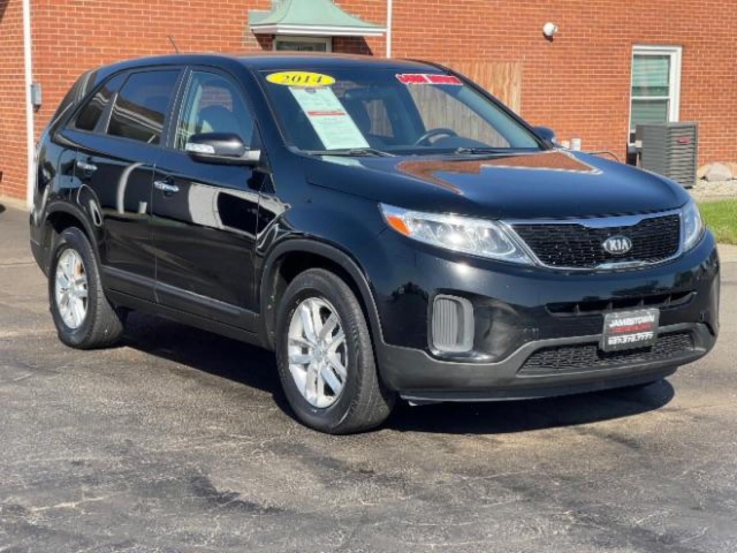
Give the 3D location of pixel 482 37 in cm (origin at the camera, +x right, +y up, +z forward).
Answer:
(158, 329, 1791)

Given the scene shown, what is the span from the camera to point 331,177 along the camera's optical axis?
5934 mm

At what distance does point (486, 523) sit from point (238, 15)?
38.7 feet

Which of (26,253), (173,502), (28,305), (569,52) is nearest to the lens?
(173,502)

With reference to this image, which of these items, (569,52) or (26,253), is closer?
(26,253)

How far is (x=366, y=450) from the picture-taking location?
226 inches

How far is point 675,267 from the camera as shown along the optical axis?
19.2 ft

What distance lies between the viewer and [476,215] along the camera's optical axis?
5484 mm

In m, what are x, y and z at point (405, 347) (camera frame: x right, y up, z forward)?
(0.16, -0.30, 5.52)

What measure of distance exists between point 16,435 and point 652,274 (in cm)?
297

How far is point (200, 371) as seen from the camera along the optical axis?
7.40 metres

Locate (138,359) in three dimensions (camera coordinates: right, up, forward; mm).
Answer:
(-1364, -493, 7711)

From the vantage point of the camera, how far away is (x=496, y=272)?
541cm

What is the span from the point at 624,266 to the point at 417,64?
2.34 m

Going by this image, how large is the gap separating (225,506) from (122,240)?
8.87ft

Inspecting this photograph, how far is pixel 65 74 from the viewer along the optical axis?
14.6m

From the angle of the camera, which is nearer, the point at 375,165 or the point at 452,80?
the point at 375,165

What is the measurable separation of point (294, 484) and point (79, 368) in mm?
2587

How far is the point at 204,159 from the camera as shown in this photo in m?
6.55

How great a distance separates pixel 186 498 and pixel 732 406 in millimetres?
2989

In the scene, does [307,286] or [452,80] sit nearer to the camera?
[307,286]

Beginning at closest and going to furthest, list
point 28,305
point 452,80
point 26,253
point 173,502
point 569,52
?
point 173,502
point 452,80
point 28,305
point 26,253
point 569,52

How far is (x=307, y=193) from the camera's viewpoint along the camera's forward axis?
6012mm
